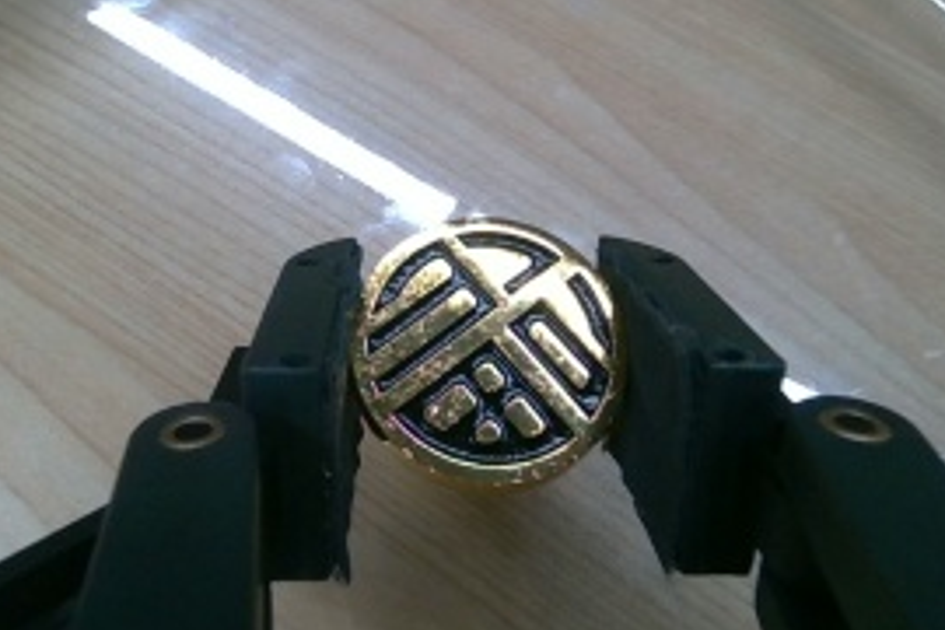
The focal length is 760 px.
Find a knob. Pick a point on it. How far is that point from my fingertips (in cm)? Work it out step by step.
Where the fingertips would meet: at (475, 289), depth ~ 11.2 cm
Knob: at (488, 351), depth ~ 8.9 cm
Ahead = object depth - fingertip depth = 8.9 - 11.2 = -2.3 cm
Right of the fingertips ~ 0.0 cm
Down from the fingertips ~ 0.6 cm
Distance = sqrt(ahead**2 + right**2 + down**2) = sqrt((-2.3)**2 + 0.0**2 + 0.6**2) = 2.4 cm
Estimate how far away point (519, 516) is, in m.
0.124
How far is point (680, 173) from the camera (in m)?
0.150
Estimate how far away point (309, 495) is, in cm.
7.3
